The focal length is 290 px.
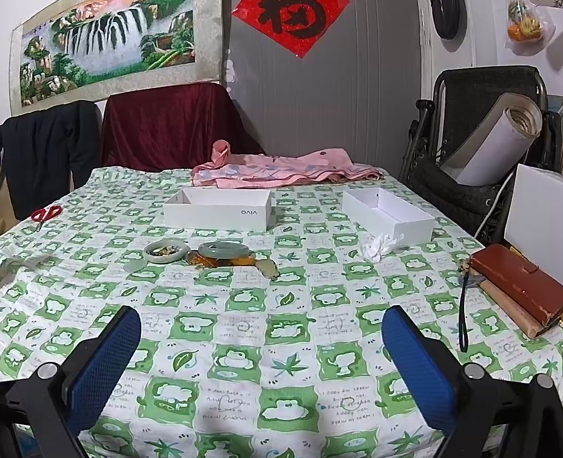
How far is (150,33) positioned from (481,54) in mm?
1168

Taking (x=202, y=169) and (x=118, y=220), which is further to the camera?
(x=202, y=169)

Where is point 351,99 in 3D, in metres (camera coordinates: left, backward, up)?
(-0.274, -1.030, 0.496)

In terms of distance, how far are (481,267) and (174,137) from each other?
902mm

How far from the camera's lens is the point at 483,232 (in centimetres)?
56.2

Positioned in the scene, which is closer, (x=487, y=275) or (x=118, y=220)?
(x=487, y=275)

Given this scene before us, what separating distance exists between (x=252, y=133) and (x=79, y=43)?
2.993 feet

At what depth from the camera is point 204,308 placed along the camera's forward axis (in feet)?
0.99

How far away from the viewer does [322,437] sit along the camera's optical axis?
17.1cm

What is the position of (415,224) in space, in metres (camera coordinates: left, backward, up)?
(-0.214, -0.434, 0.006)

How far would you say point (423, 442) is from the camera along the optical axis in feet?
0.53

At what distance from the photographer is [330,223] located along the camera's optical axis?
0.53 m

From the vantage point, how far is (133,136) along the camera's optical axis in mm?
877

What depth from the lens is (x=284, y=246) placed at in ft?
1.47

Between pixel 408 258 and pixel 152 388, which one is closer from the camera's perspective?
pixel 152 388

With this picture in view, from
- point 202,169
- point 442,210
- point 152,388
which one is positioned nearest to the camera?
point 152,388

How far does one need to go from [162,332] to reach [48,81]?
1.43 m

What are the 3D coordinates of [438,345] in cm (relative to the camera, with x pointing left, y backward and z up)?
(-5.1, -8.0, -3.7)

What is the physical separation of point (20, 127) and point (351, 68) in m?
1.40

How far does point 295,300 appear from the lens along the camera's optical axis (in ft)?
1.06

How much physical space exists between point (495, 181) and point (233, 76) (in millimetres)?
946

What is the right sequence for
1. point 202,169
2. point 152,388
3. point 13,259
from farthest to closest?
1. point 202,169
2. point 13,259
3. point 152,388

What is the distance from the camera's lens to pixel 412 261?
0.40 meters
